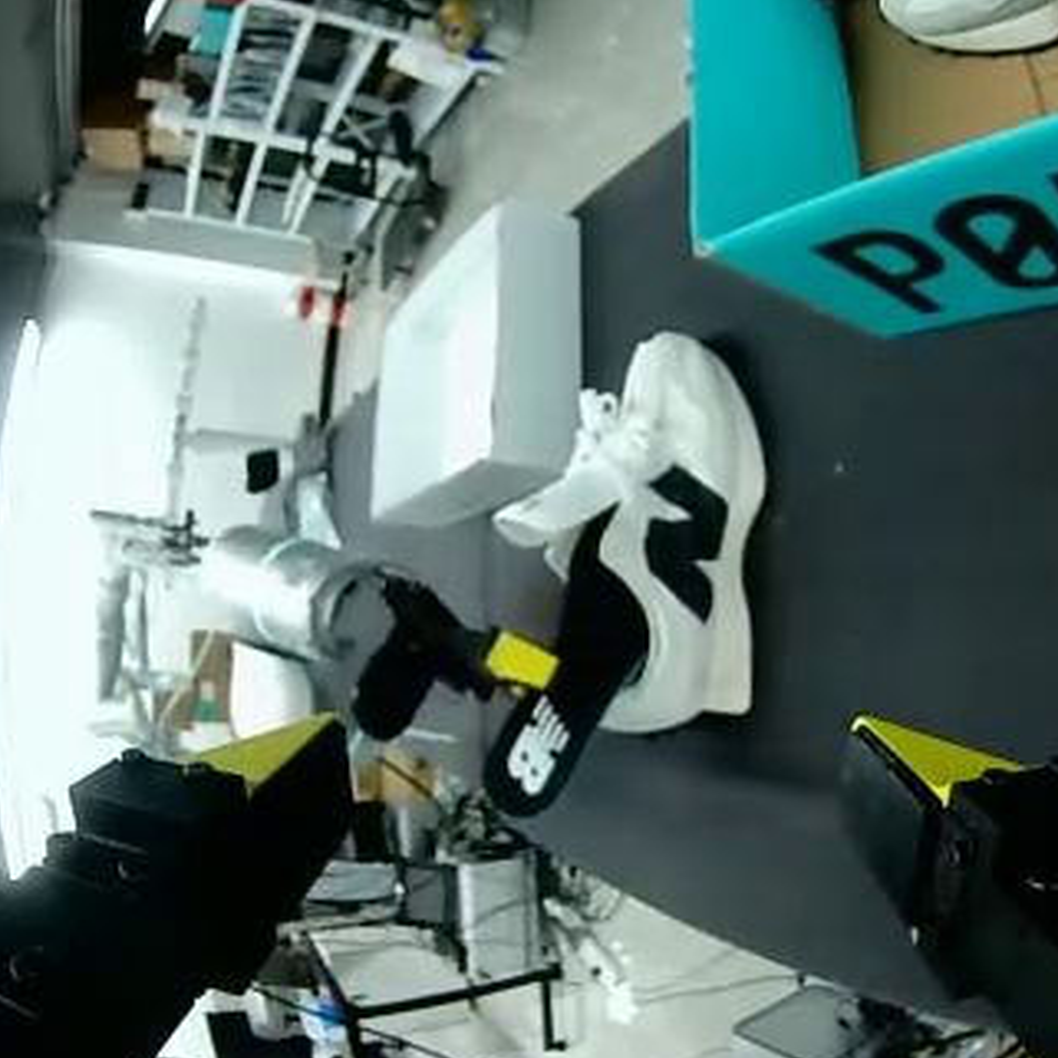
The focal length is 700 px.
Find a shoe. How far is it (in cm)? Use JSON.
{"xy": [667, 472], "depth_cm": 47.1}
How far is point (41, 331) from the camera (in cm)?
362.3
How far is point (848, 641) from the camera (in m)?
0.407
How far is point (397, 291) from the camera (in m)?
3.816
